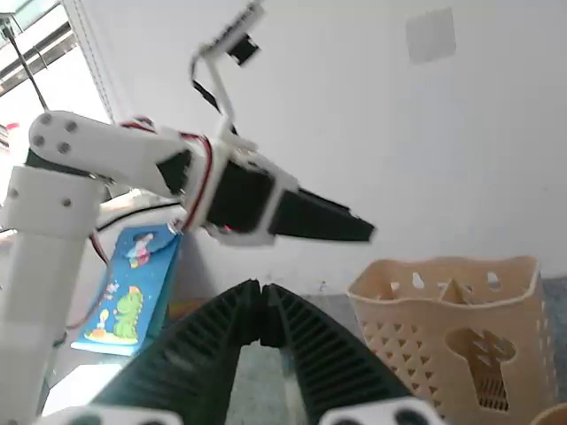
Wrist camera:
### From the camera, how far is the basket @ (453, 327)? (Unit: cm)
about 30.1 centimetres

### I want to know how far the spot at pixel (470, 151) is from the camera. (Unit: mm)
about 542 millimetres

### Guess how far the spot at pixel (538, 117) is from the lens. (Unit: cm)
about 49.7 centimetres

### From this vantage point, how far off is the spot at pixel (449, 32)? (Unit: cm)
about 50.3 centimetres

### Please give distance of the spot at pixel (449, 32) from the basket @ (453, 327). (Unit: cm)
about 38.0 centimetres

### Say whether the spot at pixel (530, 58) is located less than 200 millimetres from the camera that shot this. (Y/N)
N

